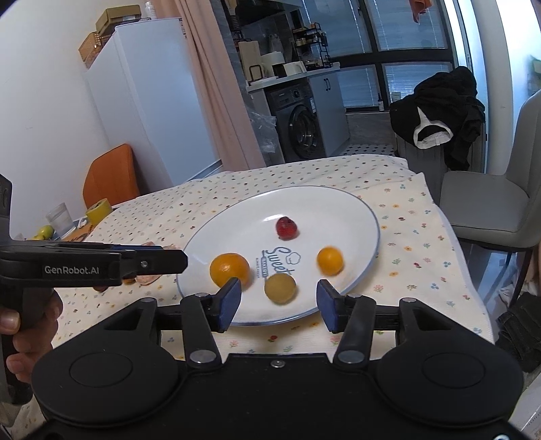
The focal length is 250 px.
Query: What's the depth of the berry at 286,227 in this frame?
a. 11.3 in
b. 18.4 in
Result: a
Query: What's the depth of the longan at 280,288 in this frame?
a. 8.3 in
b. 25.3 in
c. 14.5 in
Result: a
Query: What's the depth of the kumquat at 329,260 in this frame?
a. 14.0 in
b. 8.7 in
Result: b
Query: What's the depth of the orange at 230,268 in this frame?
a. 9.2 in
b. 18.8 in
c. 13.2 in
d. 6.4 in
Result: a
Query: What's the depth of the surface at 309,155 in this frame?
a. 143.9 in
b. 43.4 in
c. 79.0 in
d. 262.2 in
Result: c
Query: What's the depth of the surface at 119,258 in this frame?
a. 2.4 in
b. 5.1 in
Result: b
